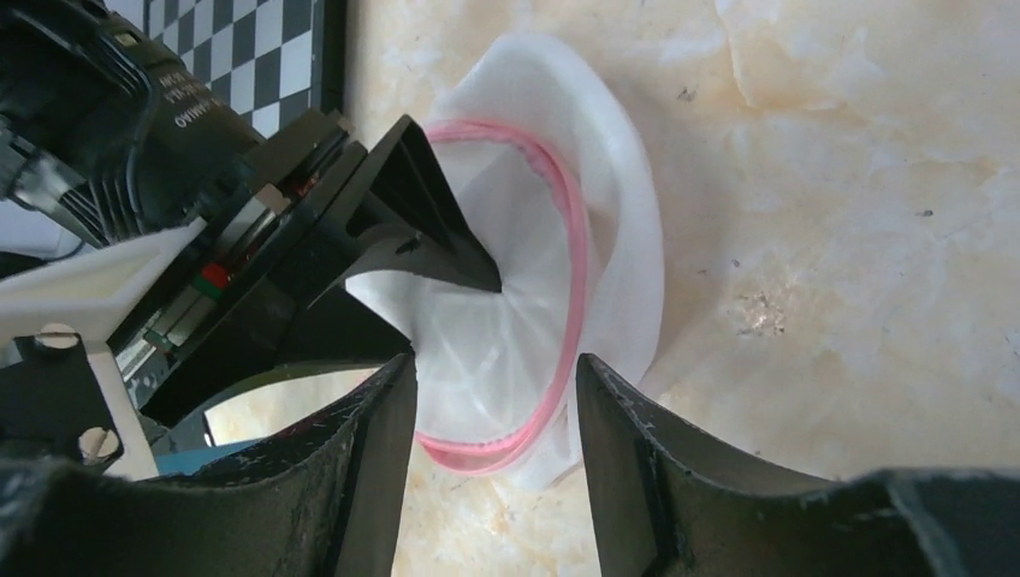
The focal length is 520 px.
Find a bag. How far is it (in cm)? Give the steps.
Position in the image: (533, 135)
Edge pixels: (431, 456), (612, 95)
Apparent span = √((612 − 431)² + (456 − 95)²) = 404 px
True span ≈ 18.4 cm
Depth = focal length × true span / apparent span = 520 × 18.4 / 404 = 23.7 cm
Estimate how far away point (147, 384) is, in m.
0.152
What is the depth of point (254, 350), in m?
0.180
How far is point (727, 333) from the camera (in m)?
0.185
